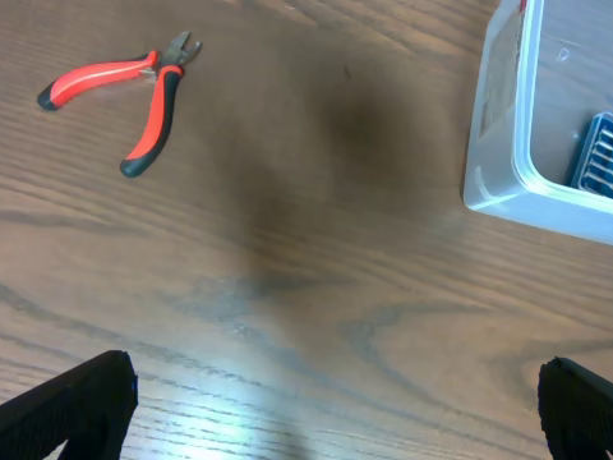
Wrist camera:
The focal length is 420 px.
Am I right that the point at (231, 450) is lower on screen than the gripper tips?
Yes

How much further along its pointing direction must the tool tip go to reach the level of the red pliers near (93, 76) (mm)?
Around 221 millimetres

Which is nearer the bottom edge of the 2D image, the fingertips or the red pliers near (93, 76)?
The fingertips

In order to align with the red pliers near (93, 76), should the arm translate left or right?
Left

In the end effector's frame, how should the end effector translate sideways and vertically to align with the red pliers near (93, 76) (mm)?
164 millimetres to the left, then 44 millimetres up

